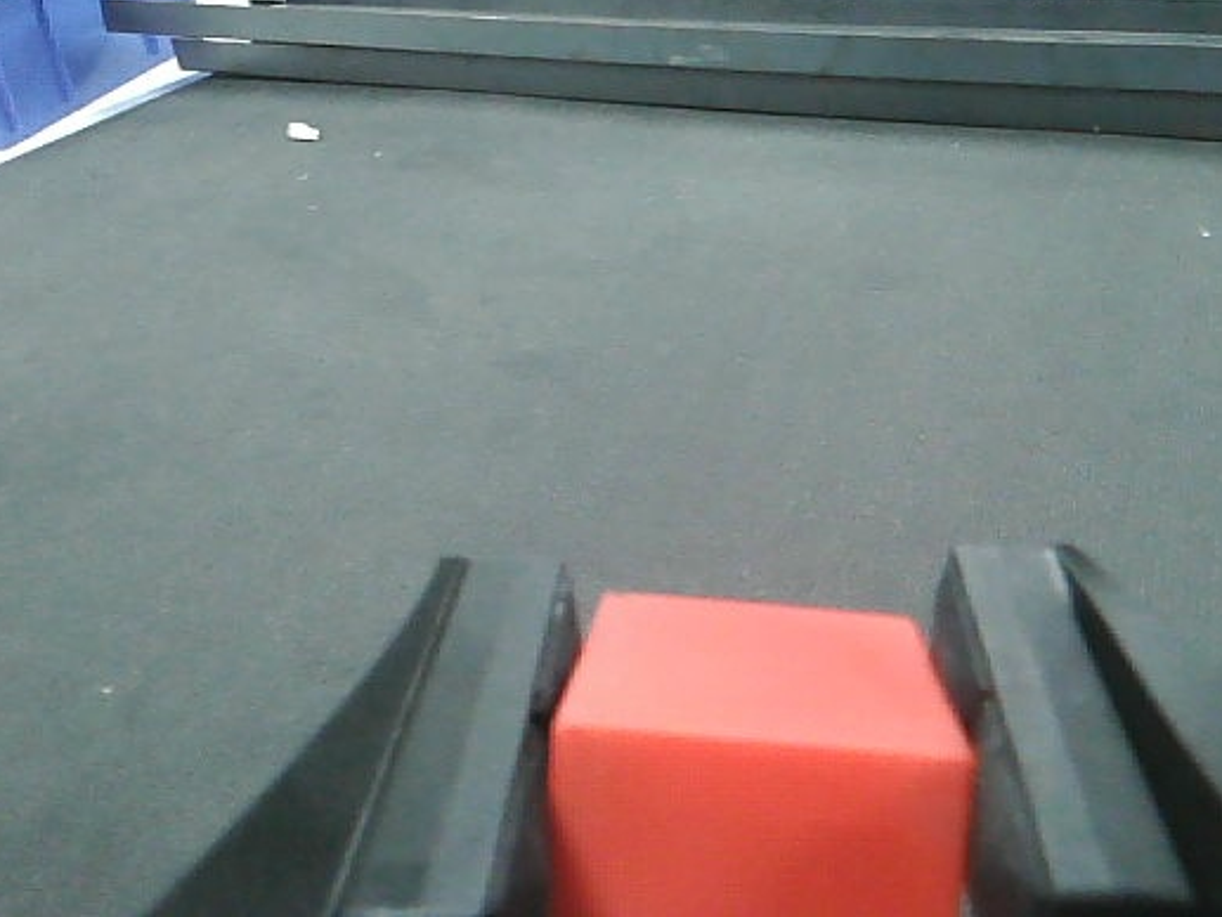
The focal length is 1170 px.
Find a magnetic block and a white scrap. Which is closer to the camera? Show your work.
Magnetic block: pixel (762, 762), depth ≈ 9.2 cm
White scrap: pixel (301, 135), depth ≈ 109.3 cm
Compare the depths: 9.2 < 109.3
Answer: magnetic block
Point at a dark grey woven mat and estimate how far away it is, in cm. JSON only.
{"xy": [767, 329], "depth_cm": 72.2}
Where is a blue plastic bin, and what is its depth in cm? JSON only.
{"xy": [72, 20], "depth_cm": 124.7}
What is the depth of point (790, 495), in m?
0.577
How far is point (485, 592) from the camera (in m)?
0.106
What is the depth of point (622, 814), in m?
0.093
